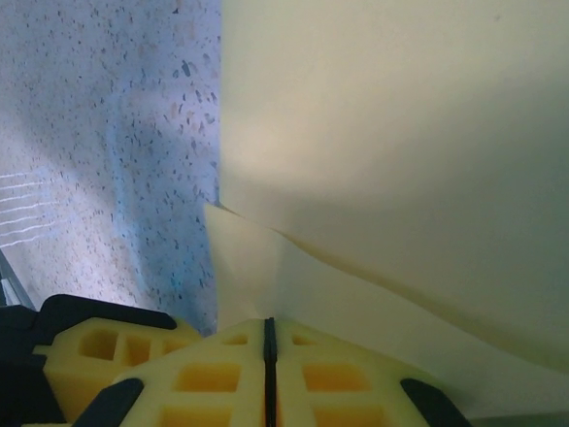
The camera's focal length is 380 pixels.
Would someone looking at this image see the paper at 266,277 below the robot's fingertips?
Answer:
no
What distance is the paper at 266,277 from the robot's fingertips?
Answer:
15 mm
